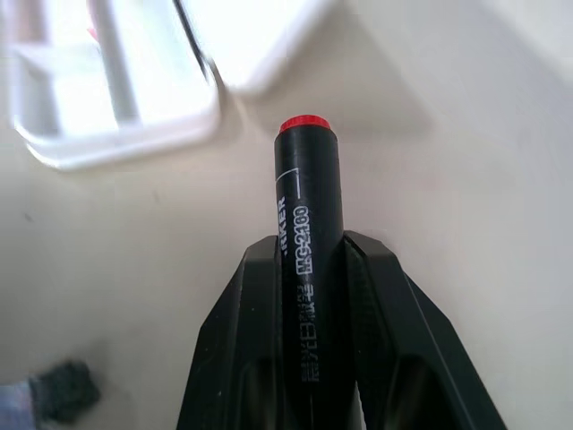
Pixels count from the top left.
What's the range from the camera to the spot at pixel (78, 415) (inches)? It's 4 in away.
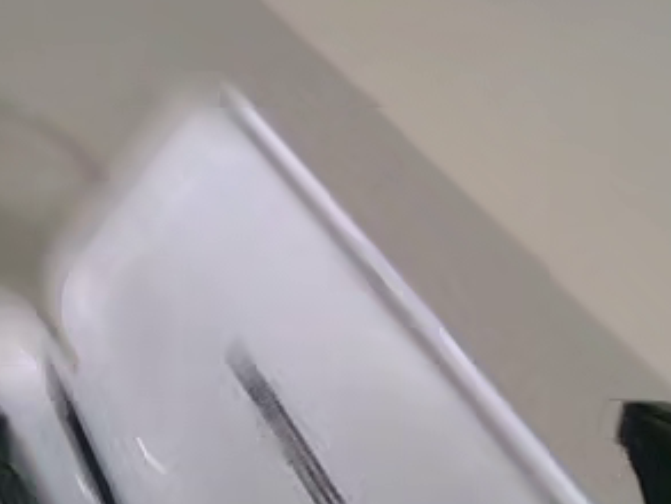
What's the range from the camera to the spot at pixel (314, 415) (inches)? It's 8 in away.
